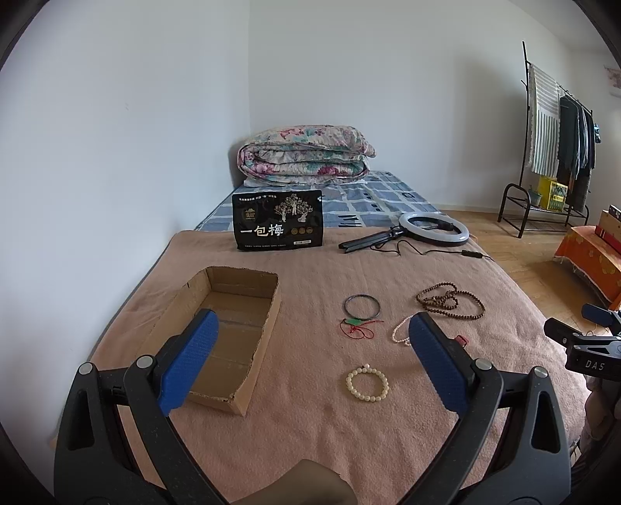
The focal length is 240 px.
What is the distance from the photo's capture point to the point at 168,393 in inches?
2.36

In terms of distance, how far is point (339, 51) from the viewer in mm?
1257

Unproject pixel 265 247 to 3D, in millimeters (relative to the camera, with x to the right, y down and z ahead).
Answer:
(-119, 6, 618)

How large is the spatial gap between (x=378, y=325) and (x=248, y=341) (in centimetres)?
22.1

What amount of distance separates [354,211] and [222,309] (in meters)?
0.653

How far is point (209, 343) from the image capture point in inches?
3.94

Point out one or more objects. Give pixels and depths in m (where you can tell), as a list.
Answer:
- pearl necklace (399,329)
- open cardboard box (228,329): 0.373 m
- folded tripod (433,228)
- thin dark bangle (362,306)
- pink blanket (310,427): 0.234 m
- cream bead bracelet (366,382)

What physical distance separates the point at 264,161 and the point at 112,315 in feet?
3.399

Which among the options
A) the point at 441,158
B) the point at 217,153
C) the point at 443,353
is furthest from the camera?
the point at 441,158

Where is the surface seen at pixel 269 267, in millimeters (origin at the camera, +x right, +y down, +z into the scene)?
(-99, 52, 558)

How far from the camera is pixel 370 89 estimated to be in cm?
139.3

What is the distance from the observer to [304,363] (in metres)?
0.326

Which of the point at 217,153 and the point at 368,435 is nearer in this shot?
the point at 368,435

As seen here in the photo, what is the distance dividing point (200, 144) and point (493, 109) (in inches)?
87.11

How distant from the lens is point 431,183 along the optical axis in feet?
5.627

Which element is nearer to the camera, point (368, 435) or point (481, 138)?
point (368, 435)

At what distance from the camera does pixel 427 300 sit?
43.2 cm

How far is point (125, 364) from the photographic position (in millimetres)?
276
